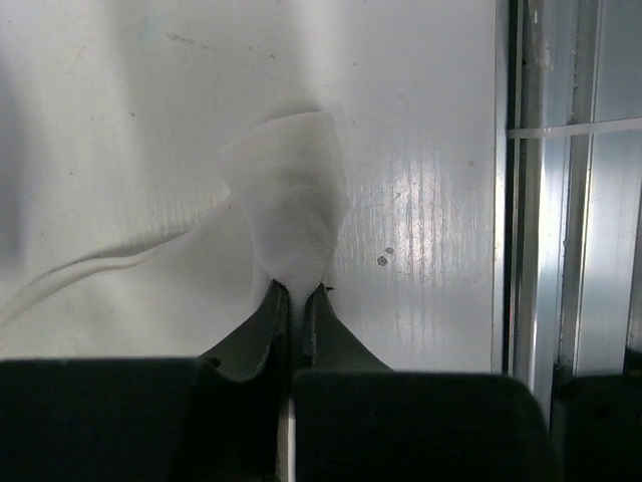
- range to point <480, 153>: 5.9 in
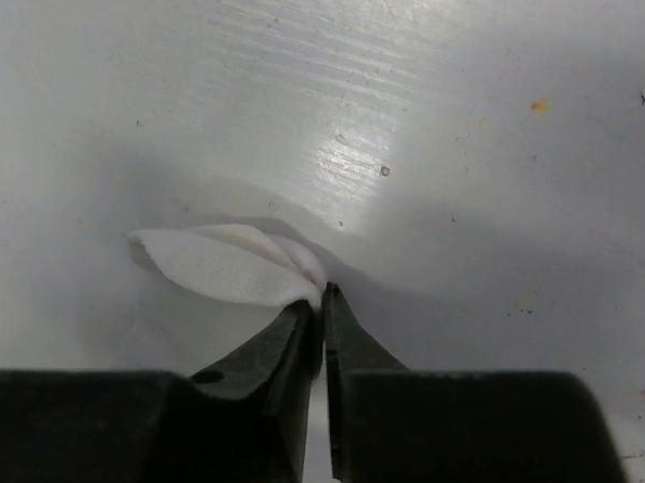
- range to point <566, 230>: 4.5 in
